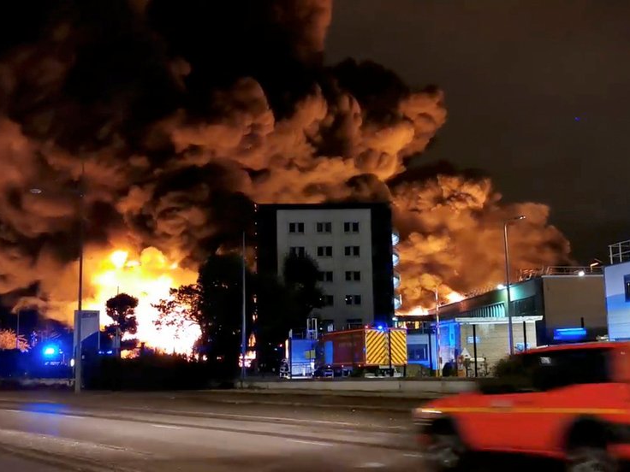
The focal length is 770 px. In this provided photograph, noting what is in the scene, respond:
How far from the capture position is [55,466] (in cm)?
1179

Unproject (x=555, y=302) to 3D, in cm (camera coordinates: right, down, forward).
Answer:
(1935, 535, 6170)

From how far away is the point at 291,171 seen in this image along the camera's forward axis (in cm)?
7821

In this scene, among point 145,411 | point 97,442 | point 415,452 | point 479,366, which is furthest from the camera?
point 479,366

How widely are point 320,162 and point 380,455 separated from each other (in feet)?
219

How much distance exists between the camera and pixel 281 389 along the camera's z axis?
3508 centimetres

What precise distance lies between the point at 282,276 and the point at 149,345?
15346mm

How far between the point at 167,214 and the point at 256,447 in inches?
2249

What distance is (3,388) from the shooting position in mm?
44511

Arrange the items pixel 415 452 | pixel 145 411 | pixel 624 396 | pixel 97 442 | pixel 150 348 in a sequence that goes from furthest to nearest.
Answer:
pixel 150 348
pixel 145 411
pixel 97 442
pixel 415 452
pixel 624 396

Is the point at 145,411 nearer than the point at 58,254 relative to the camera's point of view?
Yes

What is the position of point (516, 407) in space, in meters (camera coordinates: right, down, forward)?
(2.50, 2.13, 9.49)

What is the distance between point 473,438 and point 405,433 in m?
6.07

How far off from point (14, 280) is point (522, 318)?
49225 mm

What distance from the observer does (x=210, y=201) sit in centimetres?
7245

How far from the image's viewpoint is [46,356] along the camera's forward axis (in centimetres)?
5432

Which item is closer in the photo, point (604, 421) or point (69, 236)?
point (604, 421)

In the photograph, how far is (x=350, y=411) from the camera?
22278mm

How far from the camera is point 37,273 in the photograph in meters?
73.3

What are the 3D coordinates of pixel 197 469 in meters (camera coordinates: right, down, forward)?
(-1.69, 3.36, 11.10)

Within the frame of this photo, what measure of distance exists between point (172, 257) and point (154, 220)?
379cm

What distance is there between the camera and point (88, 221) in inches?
2891

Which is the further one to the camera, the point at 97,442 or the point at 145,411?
the point at 145,411
